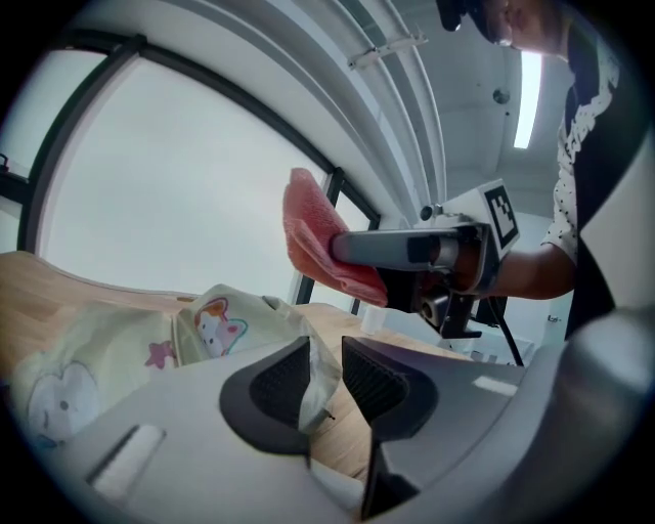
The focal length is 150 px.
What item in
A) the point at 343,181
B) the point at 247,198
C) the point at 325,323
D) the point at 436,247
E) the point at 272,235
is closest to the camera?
the point at 436,247

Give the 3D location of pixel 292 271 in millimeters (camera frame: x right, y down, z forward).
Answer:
(-235, 81, 1097)

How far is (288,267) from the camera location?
3.501ft

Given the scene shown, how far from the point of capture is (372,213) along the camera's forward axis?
1615mm

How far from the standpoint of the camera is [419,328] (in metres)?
1.814

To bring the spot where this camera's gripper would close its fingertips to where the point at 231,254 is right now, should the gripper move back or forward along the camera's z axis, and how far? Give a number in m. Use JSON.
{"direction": "forward", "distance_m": 0.664}

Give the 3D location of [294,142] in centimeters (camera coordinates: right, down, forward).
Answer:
(-20.6, -79.7, 88.5)

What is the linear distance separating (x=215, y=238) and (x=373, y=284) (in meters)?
0.844

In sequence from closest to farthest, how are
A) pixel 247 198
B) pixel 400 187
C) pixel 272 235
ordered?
pixel 247 198
pixel 272 235
pixel 400 187

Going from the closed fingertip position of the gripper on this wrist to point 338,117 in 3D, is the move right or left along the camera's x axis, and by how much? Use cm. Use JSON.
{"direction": "right", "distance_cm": 7.1}

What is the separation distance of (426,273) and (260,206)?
0.913 meters

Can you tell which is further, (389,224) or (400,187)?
(389,224)

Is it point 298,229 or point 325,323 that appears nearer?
point 298,229

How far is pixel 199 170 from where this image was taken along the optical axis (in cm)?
56.4

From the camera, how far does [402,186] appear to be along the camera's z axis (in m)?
1.398

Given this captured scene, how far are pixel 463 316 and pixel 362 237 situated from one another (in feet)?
0.412

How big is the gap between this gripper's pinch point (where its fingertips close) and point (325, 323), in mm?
507

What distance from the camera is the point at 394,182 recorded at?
138.5cm

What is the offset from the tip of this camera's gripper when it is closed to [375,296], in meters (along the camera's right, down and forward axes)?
(0.033, -0.024, 0.012)

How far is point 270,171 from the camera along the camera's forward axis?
0.839 metres

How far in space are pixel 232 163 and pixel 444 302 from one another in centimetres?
99.1

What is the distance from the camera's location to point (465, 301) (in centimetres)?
11.1

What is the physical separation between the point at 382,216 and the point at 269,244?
138.8 cm

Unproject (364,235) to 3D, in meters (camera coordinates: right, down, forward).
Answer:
(0.029, -0.018, 0.110)

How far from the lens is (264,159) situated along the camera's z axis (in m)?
0.792

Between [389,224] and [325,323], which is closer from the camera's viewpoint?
[325,323]

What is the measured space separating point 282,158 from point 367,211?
0.998 metres
